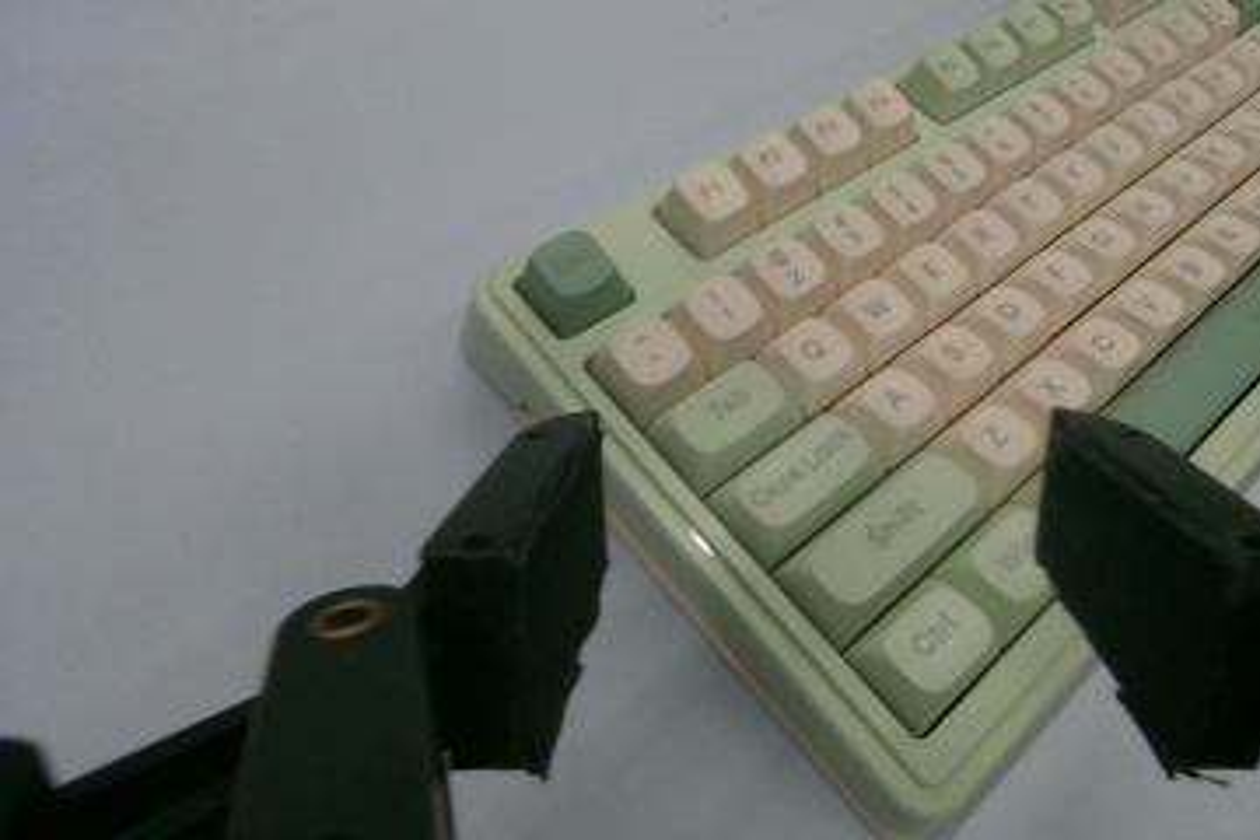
Edge to edge, how wide is the green Esc key? 1.8 cm
Which of the green Esc key and the keyboard is the camera farther from? the keyboard
